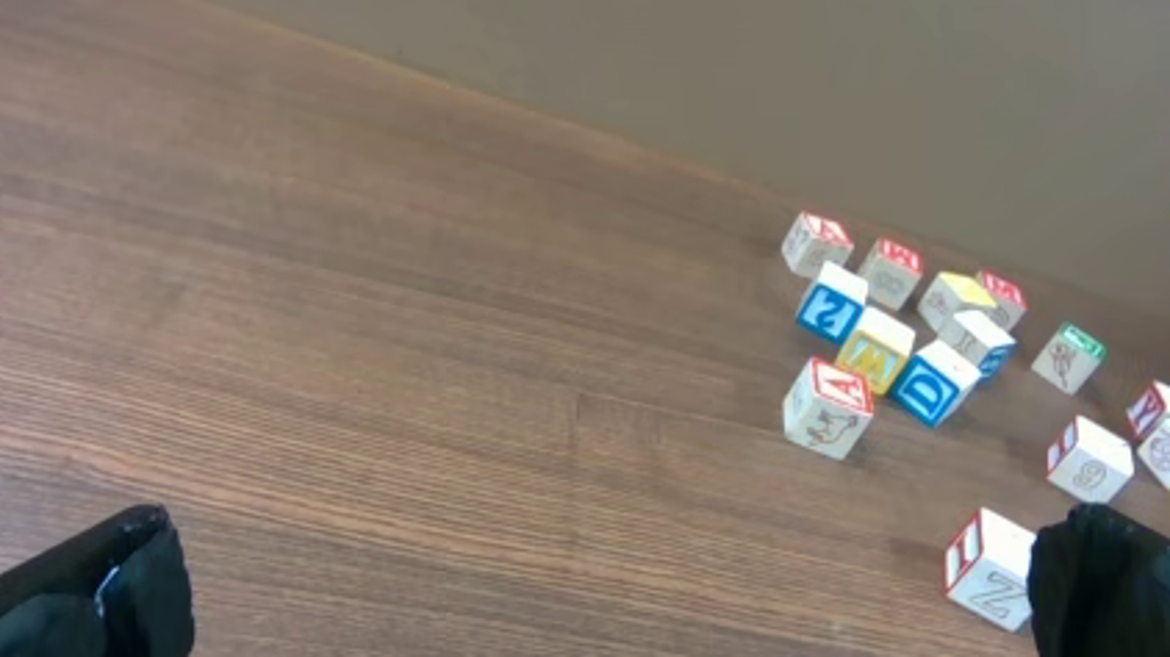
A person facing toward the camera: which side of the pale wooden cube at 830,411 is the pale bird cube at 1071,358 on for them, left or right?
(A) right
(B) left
(B) left
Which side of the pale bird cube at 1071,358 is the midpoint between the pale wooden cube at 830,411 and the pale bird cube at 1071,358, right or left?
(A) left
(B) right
(A) left
